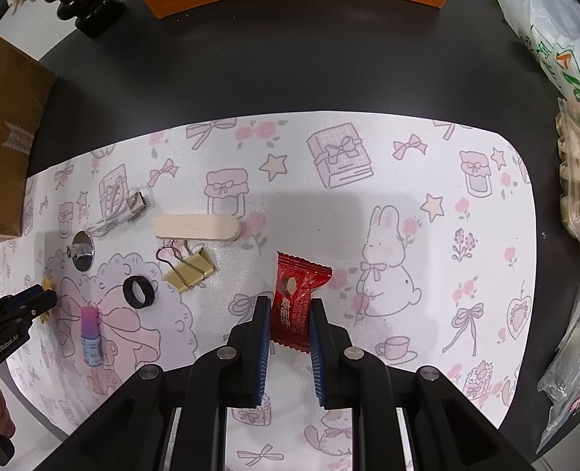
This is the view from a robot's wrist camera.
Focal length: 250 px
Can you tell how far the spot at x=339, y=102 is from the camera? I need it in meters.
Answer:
That's 0.167 m.
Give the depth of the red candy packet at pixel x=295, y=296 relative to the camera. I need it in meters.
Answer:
Its depth is about 0.111 m.
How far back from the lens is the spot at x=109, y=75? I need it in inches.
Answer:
7.6 in or so.
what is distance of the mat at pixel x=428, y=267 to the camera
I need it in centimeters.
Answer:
The mat at pixel x=428, y=267 sits about 15.5 cm away.
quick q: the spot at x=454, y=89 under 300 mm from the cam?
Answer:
Yes
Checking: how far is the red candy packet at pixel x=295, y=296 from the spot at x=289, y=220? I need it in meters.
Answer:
approx 0.066 m
